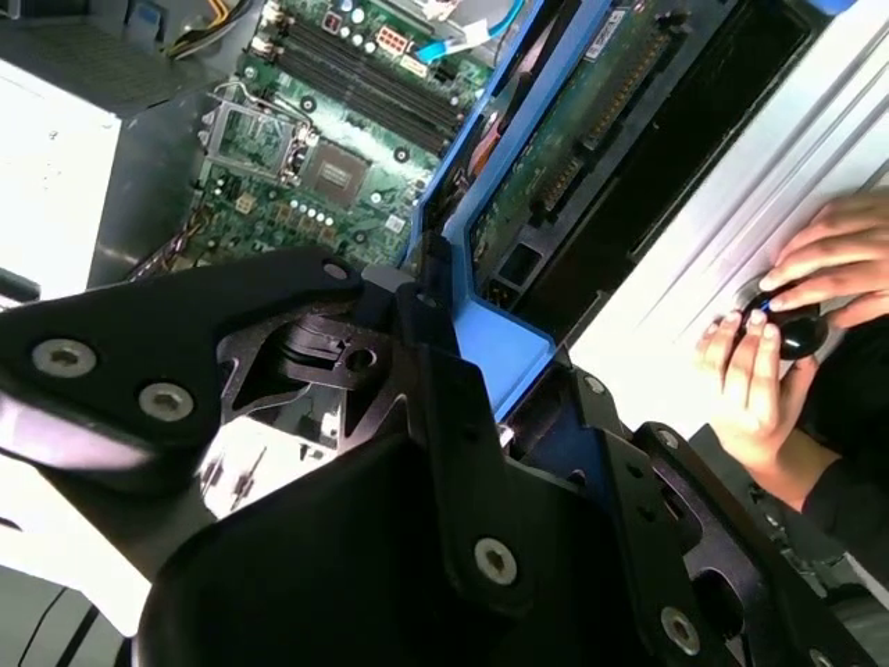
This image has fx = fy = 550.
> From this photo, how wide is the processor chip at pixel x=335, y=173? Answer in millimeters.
Roughly 42 mm.
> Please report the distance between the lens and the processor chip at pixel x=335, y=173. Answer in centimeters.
Roughly 41.5 cm.
